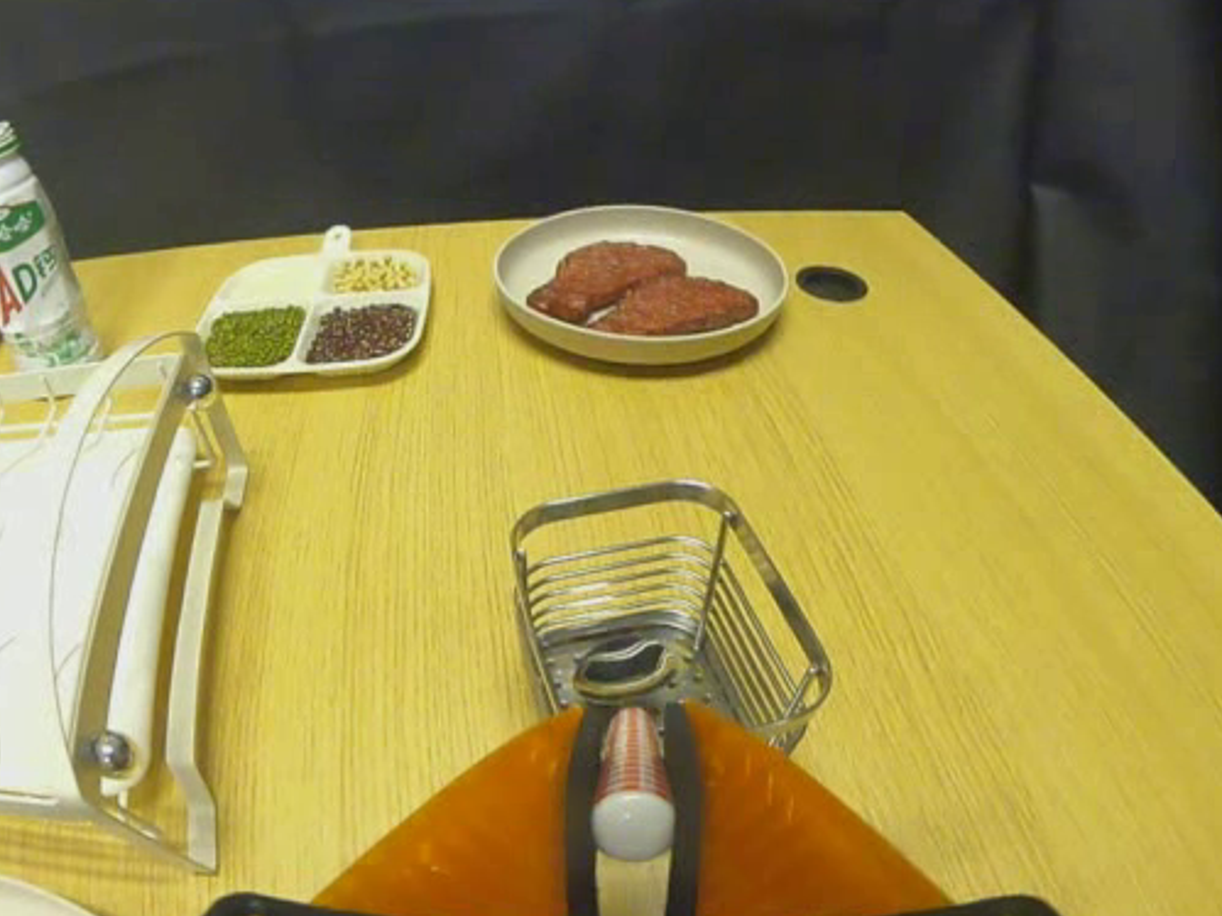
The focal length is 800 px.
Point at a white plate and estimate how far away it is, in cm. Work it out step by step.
Location: (718, 248)
Endpoints: (498, 285), (787, 285)
Size in pixels = 787 - 498 = 289 px
True size ~ 20.4 cm
Distance from the camera = focal length * true size / size in pixels = 800 * 20.4 / 289 = 56.5 cm
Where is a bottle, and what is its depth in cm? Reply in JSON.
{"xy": [11, 231], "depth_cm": 34.4}
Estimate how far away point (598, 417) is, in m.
0.452
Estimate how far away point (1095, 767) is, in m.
0.243
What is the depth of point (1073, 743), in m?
0.255
